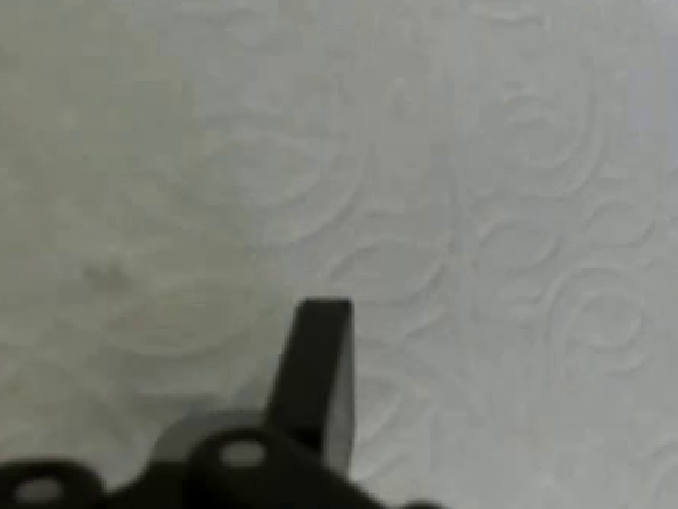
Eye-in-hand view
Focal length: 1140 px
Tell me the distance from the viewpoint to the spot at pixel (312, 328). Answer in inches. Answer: Relative to the camera, the spot at pixel (312, 328) sits at a depth of 5.8 in.
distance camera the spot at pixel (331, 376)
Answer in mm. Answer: Measured from the camera, the spot at pixel (331, 376) is 136 mm away.
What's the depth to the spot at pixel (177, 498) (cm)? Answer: Seen from the camera, the spot at pixel (177, 498) lies at a depth of 11.7 cm.
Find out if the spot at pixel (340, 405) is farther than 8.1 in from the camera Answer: no
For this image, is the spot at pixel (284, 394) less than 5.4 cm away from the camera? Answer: no
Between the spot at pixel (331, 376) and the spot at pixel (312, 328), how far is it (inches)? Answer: Straight-line distance, the spot at pixel (312, 328) to the spot at pixel (331, 376): 0.5 in.
